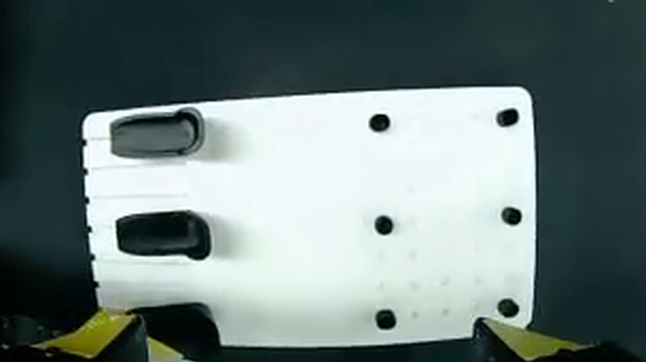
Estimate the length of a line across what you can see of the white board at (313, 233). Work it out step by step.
Physical span ≈ 15.8 cm
Edge pixels: (306, 95), (319, 345)
Span in the image = √((319 - 306)² + (345 - 95)²) = 250 px
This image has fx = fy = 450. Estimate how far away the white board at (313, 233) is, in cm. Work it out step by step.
Distance = focal length × physical span / span in the image = 450 × 15.8 / 250 = 28.4 cm
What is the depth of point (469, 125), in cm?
26.0
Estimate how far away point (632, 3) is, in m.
0.254
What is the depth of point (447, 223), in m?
0.261
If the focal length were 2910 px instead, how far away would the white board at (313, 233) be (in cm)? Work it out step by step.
Distance = focal length × physical span / span in the image = 2910 × 15.8 / 250 = 183.9 cm
